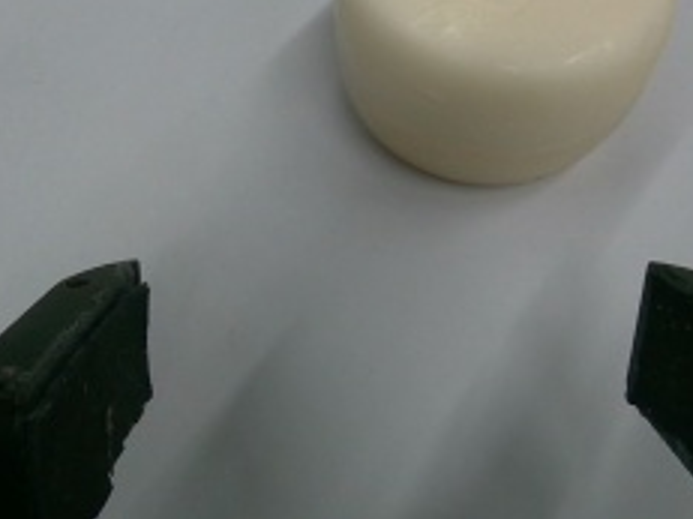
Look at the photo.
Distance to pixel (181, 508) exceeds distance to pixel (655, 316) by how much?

About 30 mm.

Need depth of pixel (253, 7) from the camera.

About 167 mm.

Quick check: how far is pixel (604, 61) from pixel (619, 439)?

About 69 mm.

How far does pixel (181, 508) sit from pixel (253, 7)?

About 121 mm.

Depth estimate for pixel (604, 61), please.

About 111 mm.

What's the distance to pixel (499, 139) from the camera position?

About 119 mm.

